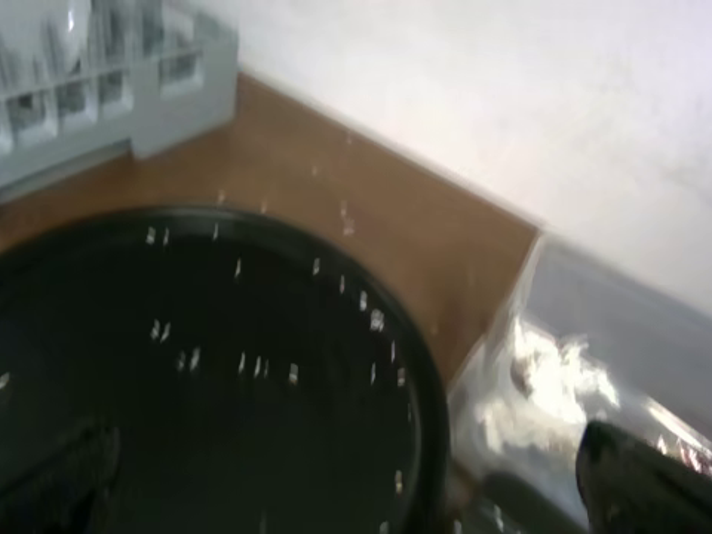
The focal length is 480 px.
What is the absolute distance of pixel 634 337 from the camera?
43.3 centimetres

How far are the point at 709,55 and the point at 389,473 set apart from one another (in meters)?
0.489

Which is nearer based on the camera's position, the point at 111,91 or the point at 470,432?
the point at 470,432

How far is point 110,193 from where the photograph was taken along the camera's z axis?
1.499 feet

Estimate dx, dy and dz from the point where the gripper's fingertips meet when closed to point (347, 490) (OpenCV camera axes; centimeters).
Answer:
(-0.3, 11.5, 22.8)

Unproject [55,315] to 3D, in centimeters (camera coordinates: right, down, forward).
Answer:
(-22.3, 3.6, 35.0)

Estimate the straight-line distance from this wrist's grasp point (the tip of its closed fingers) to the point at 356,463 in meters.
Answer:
0.262

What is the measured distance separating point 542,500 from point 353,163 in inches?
16.86

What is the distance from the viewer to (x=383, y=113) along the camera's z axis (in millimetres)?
647

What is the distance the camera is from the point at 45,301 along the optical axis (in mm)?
354

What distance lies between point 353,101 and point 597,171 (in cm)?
32.0

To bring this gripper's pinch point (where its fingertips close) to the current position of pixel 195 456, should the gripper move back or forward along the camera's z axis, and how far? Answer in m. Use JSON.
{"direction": "forward", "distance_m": 0.215}

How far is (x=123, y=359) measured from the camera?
0.342 m

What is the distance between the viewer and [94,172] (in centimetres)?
46.9

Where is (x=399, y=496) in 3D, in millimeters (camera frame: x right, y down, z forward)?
(30, 157, 329)

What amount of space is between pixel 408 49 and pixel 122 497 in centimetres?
54.4

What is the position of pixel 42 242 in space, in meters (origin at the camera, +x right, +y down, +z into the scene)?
(-0.248, -0.019, 0.373)

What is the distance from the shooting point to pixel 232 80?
1.881 ft

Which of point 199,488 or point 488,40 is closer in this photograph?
point 199,488

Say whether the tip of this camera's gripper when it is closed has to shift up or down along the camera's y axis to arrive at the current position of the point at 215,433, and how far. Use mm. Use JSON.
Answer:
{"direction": "down", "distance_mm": 79}

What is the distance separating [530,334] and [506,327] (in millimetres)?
130

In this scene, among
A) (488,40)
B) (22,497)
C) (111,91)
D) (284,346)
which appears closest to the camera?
(22,497)

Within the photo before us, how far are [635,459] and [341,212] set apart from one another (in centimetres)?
47.1

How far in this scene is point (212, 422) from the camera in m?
0.329

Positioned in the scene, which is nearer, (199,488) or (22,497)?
(22,497)

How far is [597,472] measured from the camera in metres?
0.088

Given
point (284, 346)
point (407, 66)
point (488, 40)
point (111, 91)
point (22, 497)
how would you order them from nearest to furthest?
point (22, 497)
point (284, 346)
point (111, 91)
point (488, 40)
point (407, 66)
